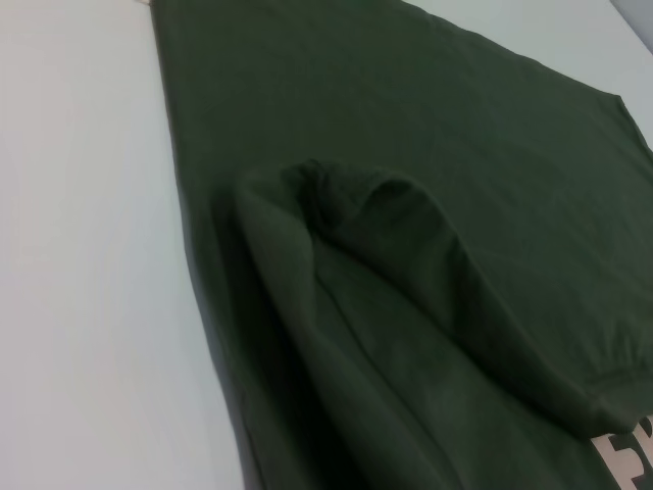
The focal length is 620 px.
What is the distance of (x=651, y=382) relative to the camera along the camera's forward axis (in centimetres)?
35.2

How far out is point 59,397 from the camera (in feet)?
0.561

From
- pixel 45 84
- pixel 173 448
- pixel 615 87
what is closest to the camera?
pixel 173 448

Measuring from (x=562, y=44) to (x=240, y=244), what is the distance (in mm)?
583

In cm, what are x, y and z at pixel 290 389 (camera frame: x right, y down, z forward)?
(-1.0, 4.7, 20.8)

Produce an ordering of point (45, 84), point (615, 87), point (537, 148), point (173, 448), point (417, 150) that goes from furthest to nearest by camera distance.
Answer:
point (615, 87) > point (537, 148) > point (417, 150) > point (45, 84) > point (173, 448)

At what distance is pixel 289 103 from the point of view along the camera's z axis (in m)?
0.320

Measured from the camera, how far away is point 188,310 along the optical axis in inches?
8.28

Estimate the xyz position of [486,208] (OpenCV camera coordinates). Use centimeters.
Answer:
(9.8, -2.4, 36.7)

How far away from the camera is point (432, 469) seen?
0.218 meters

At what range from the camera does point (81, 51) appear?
0.845 ft

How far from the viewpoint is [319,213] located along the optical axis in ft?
0.859

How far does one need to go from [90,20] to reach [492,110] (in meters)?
0.295

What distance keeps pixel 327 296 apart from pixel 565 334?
15.7 centimetres

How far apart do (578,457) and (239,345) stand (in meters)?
0.160

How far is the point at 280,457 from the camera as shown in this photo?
7.58 inches

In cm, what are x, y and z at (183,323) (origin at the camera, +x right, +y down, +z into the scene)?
(-4.5, 2.4, 20.7)

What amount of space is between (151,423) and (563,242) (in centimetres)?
29.9

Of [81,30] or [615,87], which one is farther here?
[615,87]

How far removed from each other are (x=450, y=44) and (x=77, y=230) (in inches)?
14.81

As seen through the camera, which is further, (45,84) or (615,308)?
(615,308)

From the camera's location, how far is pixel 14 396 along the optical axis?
0.541 feet

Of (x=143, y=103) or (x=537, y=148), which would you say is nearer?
(x=143, y=103)
